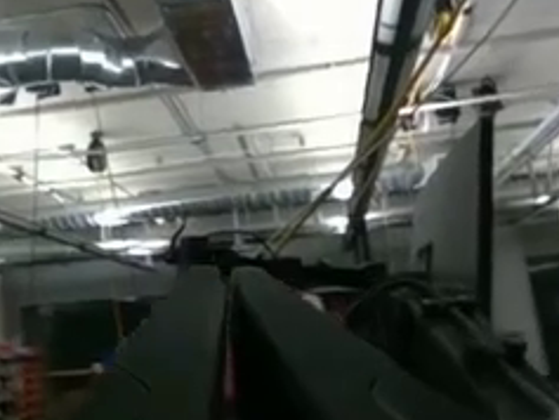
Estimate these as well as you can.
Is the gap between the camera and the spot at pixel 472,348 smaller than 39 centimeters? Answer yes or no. no
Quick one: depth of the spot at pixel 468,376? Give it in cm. 49.0 centimeters
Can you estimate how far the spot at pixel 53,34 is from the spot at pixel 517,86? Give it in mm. 2907 millimeters
